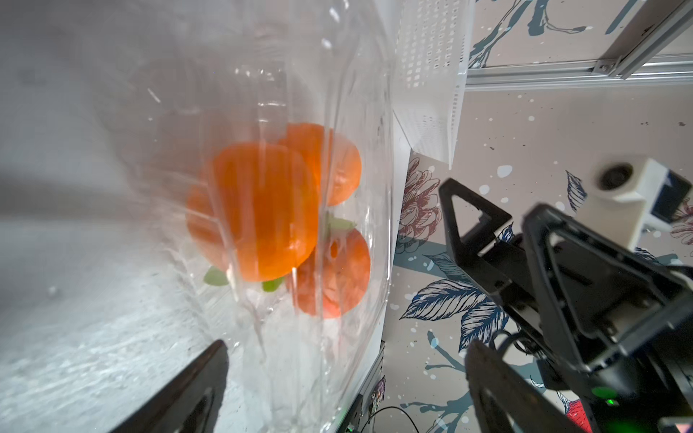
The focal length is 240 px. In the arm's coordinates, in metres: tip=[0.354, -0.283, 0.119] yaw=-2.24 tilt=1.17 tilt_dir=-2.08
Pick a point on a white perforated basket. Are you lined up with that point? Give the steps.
White perforated basket: pixel (434, 35)
Going straight down, the gripper lands at: (178, 287)
Error right in the picture ≈ 0.368 m
Error up in the picture ≈ 0.196 m
Picture right, in the arm's axes = (cos(yaw), sin(yaw)) = (cos(-2.24), sin(-2.24)) = (-0.620, -0.784)
Picture up, in the arm's axes = (-sin(yaw), cos(yaw)) = (0.784, -0.620)
Move = error right · picture right + error up · picture up = 0.368 · (-0.620, -0.784) + 0.196 · (0.784, -0.620) = (-0.074, -0.410) m
Target = tip + move = (0.354, -0.283) + (-0.074, -0.410) = (0.280, -0.693) m
Distance to move = √((-0.074)² + (-0.410)²) = 0.417 m
Lined up (within 0.02 m)? 0.417 ≥ 0.02, so no
